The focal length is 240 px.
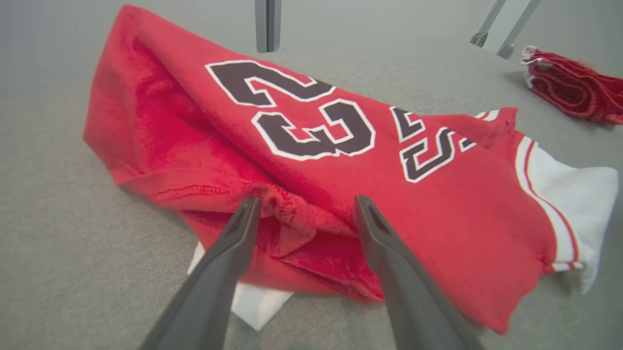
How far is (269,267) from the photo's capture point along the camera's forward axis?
0.12m

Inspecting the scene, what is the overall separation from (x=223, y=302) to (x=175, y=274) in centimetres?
8.8

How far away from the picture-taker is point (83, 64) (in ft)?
1.46

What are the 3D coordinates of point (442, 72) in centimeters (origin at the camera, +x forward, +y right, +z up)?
(35.2, 19.6, 17.1)

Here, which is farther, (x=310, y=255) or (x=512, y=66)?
(x=512, y=66)

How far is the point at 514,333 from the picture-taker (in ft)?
0.48

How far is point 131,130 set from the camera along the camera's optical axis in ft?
0.45

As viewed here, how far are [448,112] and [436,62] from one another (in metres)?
0.16

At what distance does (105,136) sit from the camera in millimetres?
146

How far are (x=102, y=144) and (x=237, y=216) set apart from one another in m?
0.13

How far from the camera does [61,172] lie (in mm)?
168

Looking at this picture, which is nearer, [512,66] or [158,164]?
[158,164]

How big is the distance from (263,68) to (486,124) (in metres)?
0.18

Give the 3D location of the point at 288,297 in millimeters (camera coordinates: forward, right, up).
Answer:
(130, -13, -61)

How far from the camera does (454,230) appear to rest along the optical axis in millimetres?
137

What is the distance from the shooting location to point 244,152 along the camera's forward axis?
126 millimetres

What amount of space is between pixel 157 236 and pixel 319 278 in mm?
104

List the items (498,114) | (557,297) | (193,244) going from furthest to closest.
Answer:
(498,114) → (557,297) → (193,244)

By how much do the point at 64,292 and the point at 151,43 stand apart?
0.15 m

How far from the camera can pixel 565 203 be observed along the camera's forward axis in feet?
0.56

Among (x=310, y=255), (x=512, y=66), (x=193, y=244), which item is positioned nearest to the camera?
(x=310, y=255)

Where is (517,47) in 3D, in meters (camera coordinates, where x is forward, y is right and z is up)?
(0.923, 0.835, 0.565)
